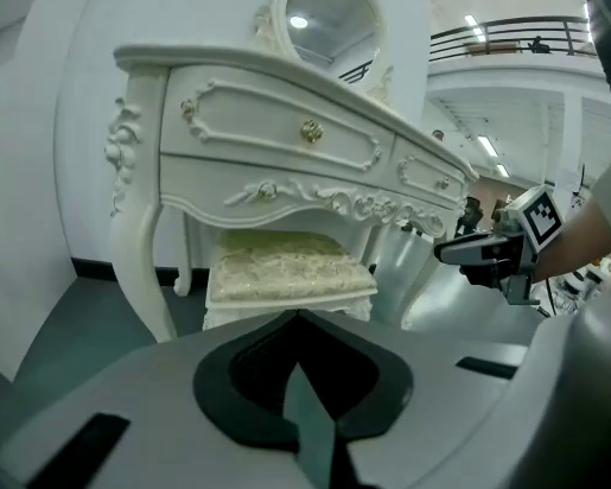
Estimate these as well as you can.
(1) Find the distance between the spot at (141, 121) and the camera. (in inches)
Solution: 5.4in.
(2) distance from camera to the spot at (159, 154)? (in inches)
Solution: 6.5in.
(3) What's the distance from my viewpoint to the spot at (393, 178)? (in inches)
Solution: 13.4in.
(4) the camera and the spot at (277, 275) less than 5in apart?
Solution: No.
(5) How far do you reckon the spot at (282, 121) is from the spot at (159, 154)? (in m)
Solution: 0.165m.
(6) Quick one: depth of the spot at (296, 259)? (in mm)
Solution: 378mm.
